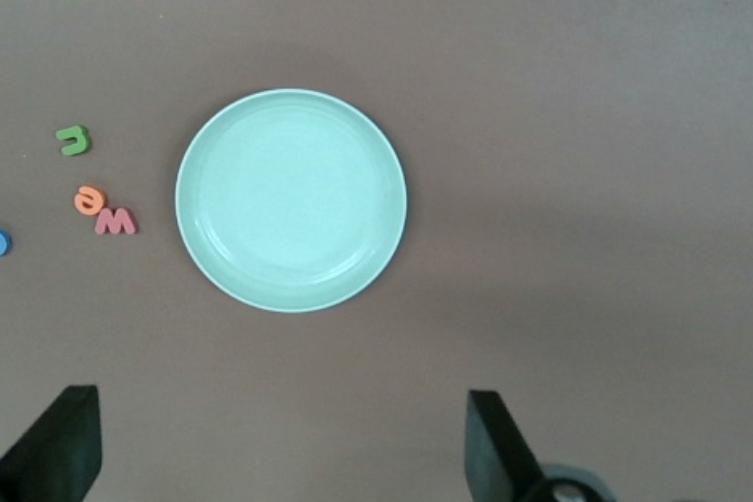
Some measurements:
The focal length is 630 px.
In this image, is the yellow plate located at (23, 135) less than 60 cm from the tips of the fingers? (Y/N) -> yellow plate not visible
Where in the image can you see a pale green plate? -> (291, 200)
